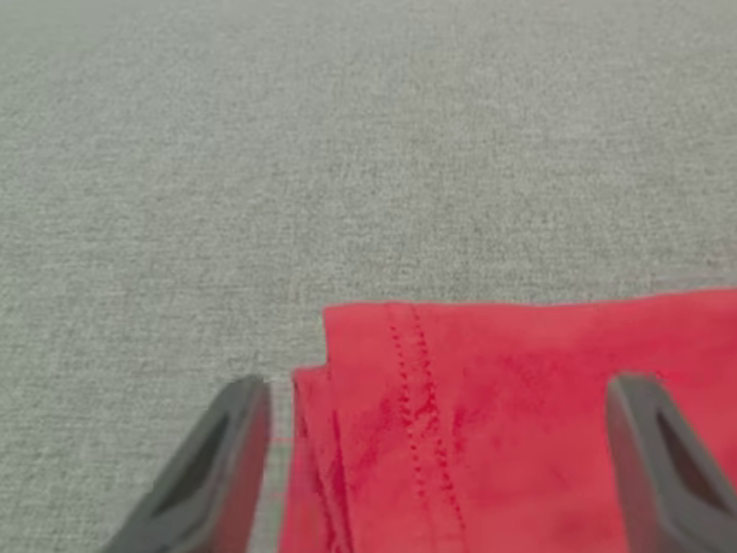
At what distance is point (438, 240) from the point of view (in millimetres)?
217

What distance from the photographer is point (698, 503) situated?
3.14 inches

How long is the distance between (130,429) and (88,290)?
0.166 feet

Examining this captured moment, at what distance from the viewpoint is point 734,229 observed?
0.209m

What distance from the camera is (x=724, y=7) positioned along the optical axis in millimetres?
340

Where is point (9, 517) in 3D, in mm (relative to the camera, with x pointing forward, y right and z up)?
(165, -71, -48)

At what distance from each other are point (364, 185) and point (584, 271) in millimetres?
70

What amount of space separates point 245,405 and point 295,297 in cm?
10.5

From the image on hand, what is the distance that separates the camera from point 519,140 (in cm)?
25.2

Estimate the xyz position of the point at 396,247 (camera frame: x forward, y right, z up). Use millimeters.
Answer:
(216, 8, 7)

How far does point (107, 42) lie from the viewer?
1.143ft

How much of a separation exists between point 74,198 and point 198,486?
0.178m

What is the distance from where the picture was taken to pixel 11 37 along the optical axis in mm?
368

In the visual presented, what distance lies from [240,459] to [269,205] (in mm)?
149

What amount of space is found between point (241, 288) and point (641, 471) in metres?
0.137

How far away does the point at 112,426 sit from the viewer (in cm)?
17.9

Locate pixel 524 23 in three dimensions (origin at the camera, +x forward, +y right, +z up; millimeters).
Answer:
(335, 63, 99)

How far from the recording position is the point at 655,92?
0.273 meters
